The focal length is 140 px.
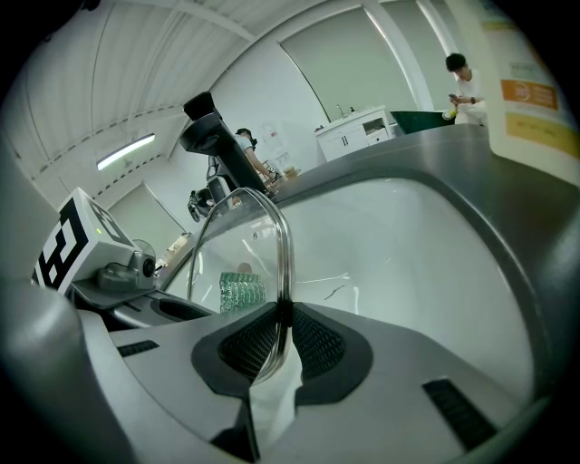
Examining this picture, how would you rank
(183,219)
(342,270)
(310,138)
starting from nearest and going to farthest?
(342,270) < (310,138) < (183,219)

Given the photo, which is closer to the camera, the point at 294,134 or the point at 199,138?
the point at 199,138

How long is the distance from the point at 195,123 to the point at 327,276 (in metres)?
0.292

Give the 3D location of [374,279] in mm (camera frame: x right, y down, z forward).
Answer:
(114, 57, 156)

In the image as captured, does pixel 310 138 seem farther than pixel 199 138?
Yes

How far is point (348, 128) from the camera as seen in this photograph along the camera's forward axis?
4.674 feet

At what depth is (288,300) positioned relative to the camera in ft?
0.357

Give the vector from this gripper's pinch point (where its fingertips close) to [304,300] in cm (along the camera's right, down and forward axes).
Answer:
(3.4, 5.1, 10.0)

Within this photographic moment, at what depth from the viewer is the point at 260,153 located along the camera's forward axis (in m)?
2.283

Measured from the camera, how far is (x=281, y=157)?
2079 millimetres

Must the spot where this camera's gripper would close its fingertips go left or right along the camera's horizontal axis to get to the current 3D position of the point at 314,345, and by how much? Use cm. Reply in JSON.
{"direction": "right", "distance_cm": 2.4}

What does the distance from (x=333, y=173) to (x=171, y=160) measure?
451.0 centimetres

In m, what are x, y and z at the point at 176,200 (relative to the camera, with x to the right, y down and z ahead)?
(-3.077, -0.976, 3.108)

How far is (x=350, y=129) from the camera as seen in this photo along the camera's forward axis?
1.426m

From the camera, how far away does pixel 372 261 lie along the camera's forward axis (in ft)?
0.517

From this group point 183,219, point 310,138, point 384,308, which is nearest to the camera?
point 384,308

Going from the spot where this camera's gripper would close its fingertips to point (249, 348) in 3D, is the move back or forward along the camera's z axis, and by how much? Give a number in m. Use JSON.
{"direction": "back", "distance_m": 0.039}

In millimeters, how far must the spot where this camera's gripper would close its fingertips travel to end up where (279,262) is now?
32

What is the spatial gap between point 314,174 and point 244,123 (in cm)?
273.2

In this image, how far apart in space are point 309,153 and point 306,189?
2.373 metres

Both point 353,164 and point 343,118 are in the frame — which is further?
point 343,118

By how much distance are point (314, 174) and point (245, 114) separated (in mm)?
2740

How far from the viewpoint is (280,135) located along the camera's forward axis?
1.999 meters

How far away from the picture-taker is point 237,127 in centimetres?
203.4

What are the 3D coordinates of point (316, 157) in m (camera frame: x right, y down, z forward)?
(0.500, -1.343, 2.111)

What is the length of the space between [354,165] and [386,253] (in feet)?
0.375

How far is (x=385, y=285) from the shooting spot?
0.146m
